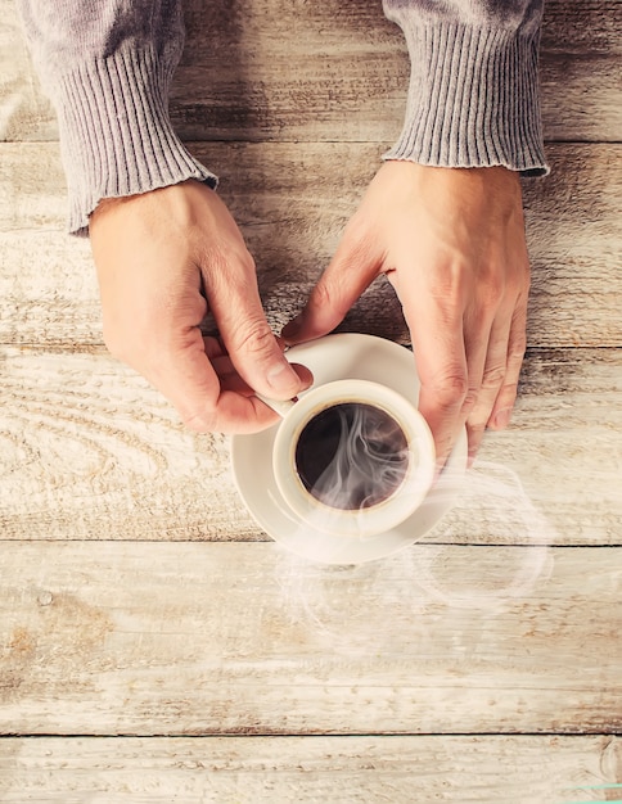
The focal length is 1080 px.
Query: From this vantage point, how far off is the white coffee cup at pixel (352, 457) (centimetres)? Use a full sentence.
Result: In this image, the depth of the white coffee cup at pixel (352, 457) is roughly 65.0 cm.
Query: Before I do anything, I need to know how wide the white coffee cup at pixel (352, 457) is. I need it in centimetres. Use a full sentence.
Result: The white coffee cup at pixel (352, 457) has a width of 9.1 cm.
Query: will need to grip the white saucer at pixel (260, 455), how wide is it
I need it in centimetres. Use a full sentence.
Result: The white saucer at pixel (260, 455) measures 13.8 cm across.
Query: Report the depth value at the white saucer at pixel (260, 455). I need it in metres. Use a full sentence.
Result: Measured from the camera, the white saucer at pixel (260, 455) is 0.648 m away.
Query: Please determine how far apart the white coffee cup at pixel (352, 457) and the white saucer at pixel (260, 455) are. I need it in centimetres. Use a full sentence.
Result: The real-world distance between the white coffee cup at pixel (352, 457) and the white saucer at pixel (260, 455) is approximately 5.5 cm.
